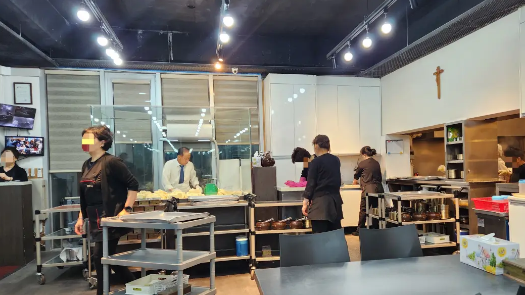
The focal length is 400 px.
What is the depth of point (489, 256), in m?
1.743
